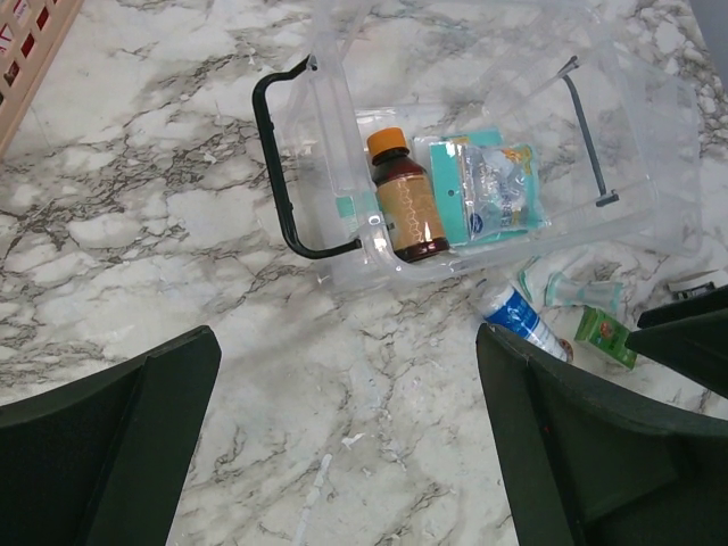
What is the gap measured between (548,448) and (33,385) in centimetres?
28.3

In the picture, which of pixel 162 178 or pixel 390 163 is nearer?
pixel 162 178

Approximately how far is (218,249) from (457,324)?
0.194 m

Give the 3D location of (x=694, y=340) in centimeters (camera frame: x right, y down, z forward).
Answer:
(22.1, 4.2, 29.9)

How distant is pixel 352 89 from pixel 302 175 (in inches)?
3.56

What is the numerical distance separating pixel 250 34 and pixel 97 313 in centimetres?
23.2

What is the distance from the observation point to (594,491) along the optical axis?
0.075 metres

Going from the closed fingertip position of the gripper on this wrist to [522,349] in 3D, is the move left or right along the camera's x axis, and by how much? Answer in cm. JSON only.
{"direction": "right", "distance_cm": 4.8}

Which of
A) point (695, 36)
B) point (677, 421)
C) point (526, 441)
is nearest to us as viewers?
point (677, 421)

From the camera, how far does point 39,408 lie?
79 millimetres

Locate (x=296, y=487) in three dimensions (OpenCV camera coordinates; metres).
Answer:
(-0.048, 0.140, 0.298)

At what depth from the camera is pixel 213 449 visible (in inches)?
11.14

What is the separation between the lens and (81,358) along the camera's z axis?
0.868ft

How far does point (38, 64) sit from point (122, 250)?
0.406ft

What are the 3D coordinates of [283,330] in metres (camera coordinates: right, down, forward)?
(-0.059, 0.036, 0.312)

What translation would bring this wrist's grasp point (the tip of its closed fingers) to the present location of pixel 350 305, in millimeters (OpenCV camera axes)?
(-6, 1, 184)

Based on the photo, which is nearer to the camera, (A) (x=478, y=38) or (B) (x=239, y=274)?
(B) (x=239, y=274)

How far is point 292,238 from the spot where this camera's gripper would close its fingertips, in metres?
0.107

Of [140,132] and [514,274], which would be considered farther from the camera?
[514,274]

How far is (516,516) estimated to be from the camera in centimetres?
11.4

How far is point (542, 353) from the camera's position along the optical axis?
11.5cm

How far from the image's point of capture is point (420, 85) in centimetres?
38.9

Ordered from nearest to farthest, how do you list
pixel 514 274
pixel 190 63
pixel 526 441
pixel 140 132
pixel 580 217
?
pixel 526 441
pixel 140 132
pixel 190 63
pixel 580 217
pixel 514 274

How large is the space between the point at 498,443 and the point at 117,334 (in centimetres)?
24.2

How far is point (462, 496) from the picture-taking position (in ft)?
1.120

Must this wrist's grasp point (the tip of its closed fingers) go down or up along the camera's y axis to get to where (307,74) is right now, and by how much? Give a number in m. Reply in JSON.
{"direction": "up", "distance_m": 0.134}

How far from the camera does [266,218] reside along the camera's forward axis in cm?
32.0
